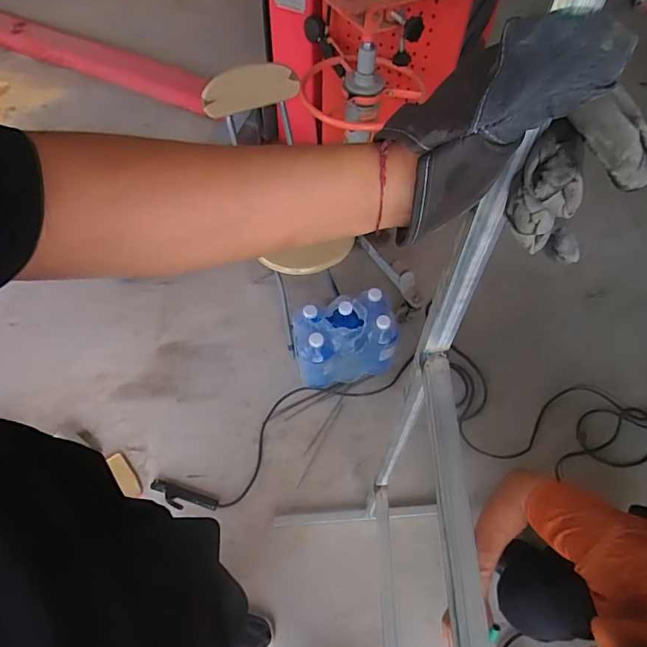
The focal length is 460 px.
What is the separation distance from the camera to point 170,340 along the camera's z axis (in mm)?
1529

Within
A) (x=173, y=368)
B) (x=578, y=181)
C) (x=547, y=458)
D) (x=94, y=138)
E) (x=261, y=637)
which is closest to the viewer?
(x=578, y=181)

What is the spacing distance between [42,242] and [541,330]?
1653 millimetres

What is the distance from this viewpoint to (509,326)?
1.680m

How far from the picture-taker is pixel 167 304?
5.345 feet

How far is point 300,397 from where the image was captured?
4.589 feet

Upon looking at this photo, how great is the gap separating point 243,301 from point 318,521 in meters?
0.780

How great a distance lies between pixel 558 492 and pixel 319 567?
0.654 metres

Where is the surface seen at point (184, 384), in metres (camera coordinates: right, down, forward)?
(-0.436, 0.194, 1.453)

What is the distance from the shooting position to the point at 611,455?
1.293 meters

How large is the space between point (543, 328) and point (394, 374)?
0.628 metres

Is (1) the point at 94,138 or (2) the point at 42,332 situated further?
(2) the point at 42,332

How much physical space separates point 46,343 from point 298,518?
102.6 centimetres

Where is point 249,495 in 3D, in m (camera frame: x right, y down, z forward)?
(-0.206, 0.484, 1.279)

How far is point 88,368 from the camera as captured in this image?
154.8 centimetres

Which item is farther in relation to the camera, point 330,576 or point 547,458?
point 547,458

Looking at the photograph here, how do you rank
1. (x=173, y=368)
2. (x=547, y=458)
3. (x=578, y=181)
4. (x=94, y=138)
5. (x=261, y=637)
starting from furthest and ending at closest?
(x=173, y=368), (x=547, y=458), (x=261, y=637), (x=94, y=138), (x=578, y=181)

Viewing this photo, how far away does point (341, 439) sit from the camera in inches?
53.18

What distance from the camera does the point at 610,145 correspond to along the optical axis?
24.7cm

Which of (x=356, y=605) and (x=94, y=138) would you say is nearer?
(x=94, y=138)

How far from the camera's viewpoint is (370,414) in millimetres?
1374

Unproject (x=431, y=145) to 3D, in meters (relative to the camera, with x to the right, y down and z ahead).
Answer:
(0.058, -0.095, 0.245)

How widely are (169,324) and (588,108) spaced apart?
1494 millimetres
